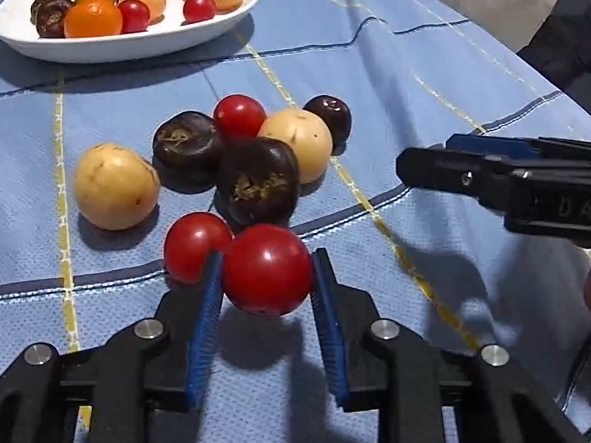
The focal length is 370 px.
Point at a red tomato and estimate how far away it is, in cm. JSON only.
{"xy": [268, 268], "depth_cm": 10.4}
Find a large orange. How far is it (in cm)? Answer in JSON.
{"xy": [98, 17], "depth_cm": 23.0}
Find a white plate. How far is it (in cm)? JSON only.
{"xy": [168, 36], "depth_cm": 23.2}
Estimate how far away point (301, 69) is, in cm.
28.7
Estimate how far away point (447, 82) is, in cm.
31.4
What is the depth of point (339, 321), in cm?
8.1
